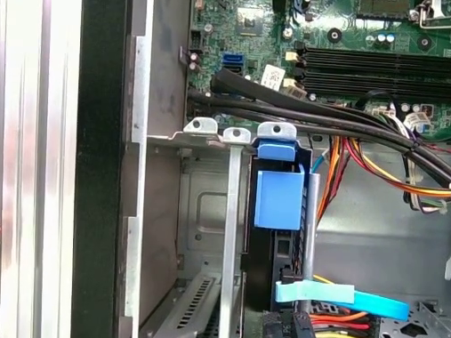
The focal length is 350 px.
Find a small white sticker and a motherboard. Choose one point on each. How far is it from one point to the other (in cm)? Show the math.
Small white sticker: pixel (271, 79), depth ≈ 22.8 cm
Motherboard: pixel (327, 35), depth ≈ 29.2 cm
Gap across the image ≈ 7.4 cm
Depth gap = 29.2 − 22.8 = 6.4 cm
Total distance = √(gap across the image² + depth gap²) = √(7.4² + 6.4²) = 9.8 cm
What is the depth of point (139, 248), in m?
0.15
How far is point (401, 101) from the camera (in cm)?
28.9
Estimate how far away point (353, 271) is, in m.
0.32
